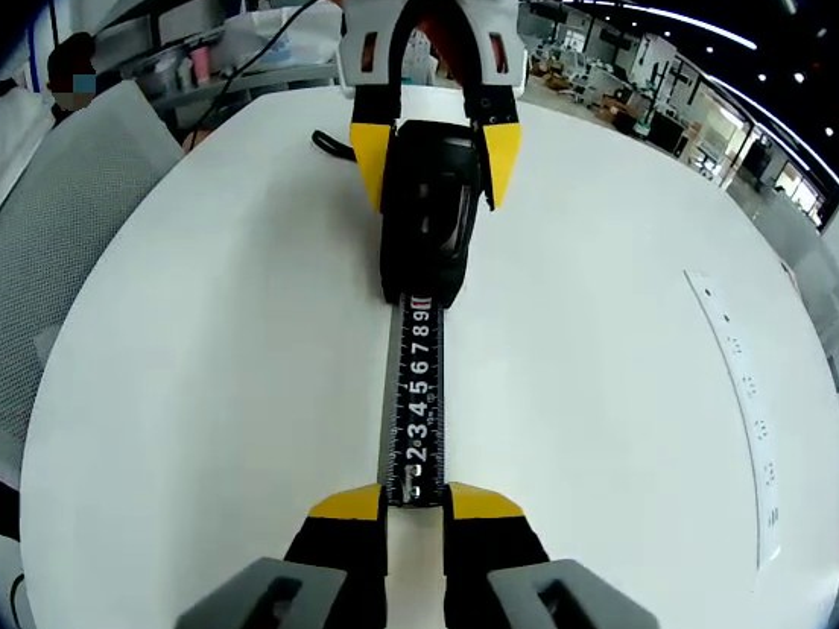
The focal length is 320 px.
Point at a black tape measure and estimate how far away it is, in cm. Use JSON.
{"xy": [415, 459], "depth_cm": 12.0}
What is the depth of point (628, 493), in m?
0.129
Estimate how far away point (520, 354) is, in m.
0.168
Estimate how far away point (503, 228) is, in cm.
22.6
